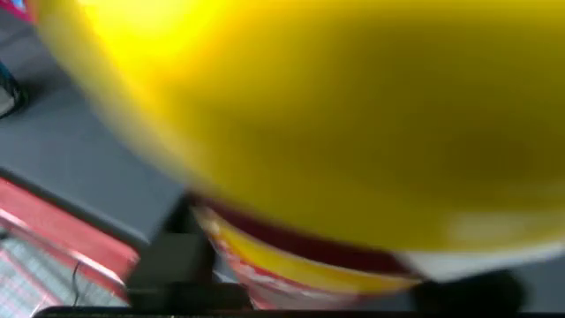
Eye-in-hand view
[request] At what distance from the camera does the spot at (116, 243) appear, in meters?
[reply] approx. 0.204 m
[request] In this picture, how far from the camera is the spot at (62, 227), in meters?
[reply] approx. 0.208 m
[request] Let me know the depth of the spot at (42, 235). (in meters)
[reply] approx. 0.207 m
